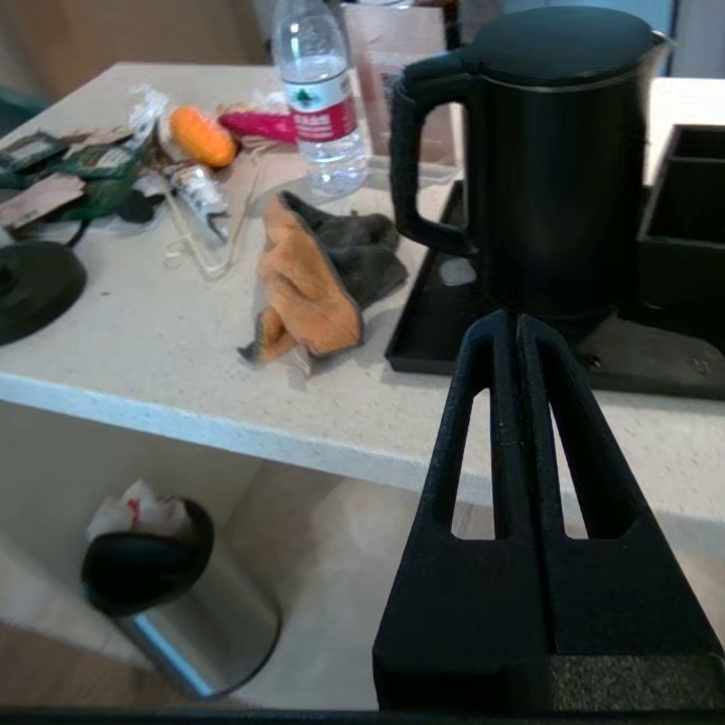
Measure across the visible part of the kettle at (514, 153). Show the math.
Real size ≈ 17.2 cm
Edge pixels: (391, 135), (642, 173)
Size in pixels = √((642 - 391)² + (173 - 135)²) = 254 px
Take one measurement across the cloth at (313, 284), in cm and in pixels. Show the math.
Real size ≈ 10.0 cm
Edge pixels: (258, 274), (382, 297)
Size in pixels = √((382 - 258)² + (297 - 274)²) = 126 px
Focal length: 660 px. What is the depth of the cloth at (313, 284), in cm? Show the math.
Distance = focal length × real size / size in pixels = 660 × 10.0 / 126 = 52.4 cm
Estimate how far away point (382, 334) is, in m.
0.515
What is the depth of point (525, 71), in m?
0.382
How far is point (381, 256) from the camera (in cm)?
54.2
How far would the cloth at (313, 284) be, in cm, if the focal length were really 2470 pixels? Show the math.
Distance = focal length × real size / size in pixels = 2470 × 10.0 / 126 = 196.0 cm
